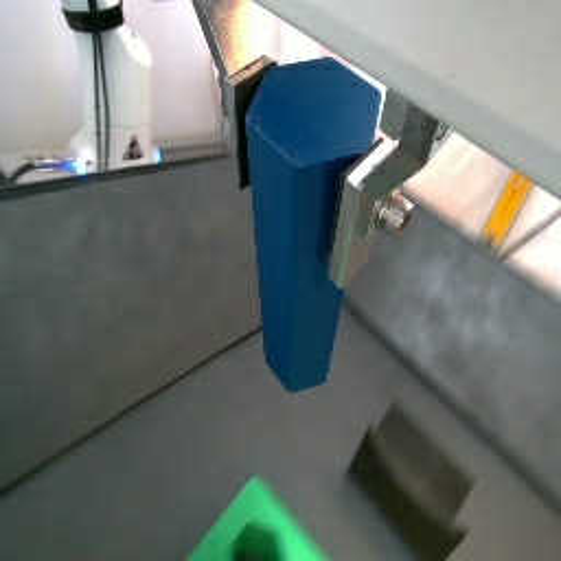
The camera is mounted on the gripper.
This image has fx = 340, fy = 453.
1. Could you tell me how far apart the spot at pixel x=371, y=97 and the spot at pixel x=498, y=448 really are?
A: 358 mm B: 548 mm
B
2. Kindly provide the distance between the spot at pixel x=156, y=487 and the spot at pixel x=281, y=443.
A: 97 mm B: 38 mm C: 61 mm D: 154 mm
D
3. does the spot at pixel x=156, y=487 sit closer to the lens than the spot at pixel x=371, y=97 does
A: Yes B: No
B
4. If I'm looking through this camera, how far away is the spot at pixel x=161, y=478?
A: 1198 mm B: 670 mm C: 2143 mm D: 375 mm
D
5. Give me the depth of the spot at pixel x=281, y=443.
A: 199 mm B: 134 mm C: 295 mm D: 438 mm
D
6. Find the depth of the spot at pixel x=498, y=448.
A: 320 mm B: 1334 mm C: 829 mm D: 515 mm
D
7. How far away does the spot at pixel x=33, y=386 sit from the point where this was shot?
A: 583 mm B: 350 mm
B
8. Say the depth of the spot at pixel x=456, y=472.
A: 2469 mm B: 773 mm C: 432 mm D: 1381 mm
C
